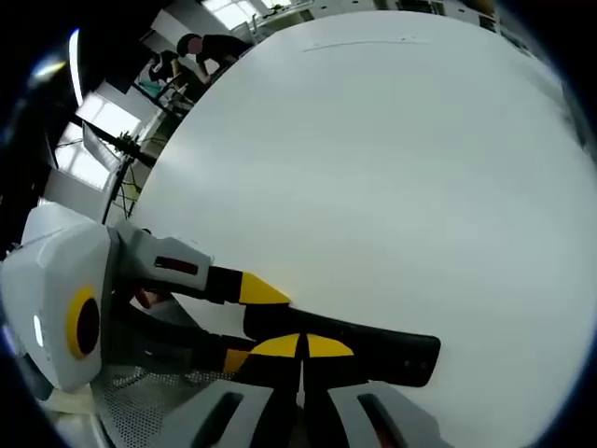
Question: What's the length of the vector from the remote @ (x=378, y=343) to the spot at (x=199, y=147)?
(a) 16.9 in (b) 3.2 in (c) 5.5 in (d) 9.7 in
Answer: (a) 16.9 in

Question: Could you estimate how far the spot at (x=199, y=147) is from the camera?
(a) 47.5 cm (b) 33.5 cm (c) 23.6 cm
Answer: (b) 33.5 cm

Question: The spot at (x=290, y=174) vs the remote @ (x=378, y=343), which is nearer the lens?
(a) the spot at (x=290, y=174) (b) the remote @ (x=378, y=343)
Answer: (b) the remote @ (x=378, y=343)

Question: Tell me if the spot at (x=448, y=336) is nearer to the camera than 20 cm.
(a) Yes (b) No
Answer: (a) Yes

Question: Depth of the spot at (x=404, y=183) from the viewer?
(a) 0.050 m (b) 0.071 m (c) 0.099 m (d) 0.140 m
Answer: (d) 0.140 m

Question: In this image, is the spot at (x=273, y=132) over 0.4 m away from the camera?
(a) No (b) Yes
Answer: (a) No

